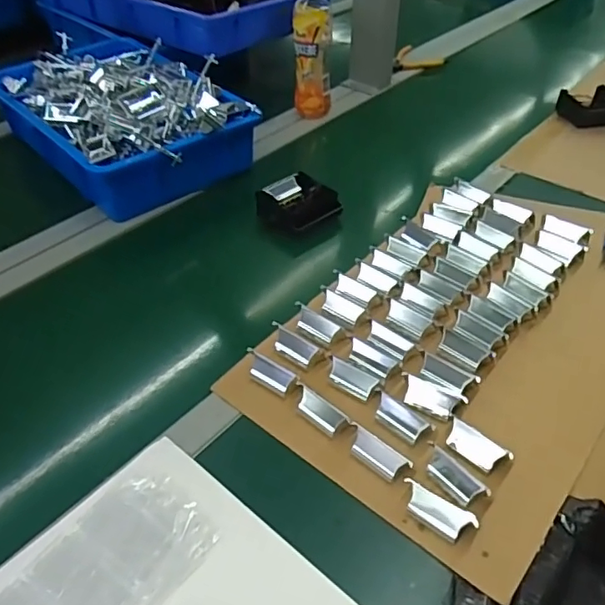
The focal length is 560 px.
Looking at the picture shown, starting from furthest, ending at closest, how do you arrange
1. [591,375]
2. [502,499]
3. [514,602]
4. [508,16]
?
[508,16] > [591,375] > [502,499] > [514,602]

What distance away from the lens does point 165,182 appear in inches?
31.96

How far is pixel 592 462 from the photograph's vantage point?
50.7 cm

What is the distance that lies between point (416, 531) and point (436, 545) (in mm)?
18

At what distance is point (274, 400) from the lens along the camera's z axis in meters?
0.551

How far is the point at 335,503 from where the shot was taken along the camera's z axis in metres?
0.479

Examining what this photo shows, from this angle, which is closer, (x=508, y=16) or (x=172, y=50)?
(x=172, y=50)

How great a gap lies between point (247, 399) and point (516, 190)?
570 mm

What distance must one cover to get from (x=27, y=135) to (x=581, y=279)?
2.893ft

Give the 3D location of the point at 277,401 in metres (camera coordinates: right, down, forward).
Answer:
(-0.025, 0.098, 0.550)

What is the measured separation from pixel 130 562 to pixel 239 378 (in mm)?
197

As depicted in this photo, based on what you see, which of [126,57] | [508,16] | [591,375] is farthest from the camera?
[508,16]

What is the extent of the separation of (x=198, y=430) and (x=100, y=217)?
0.404 m

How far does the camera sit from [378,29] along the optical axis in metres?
1.133

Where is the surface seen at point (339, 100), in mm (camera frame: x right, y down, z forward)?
(74, -407, 1136)

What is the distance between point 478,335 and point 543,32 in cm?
210.9

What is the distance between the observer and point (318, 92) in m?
1.055

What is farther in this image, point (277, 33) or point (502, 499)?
point (277, 33)

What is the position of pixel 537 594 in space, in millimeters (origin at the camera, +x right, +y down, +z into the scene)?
(185, 229, 432)

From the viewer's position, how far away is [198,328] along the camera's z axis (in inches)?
46.58

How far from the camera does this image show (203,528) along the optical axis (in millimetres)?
456

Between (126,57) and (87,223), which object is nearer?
(87,223)

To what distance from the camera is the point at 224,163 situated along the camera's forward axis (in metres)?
0.870
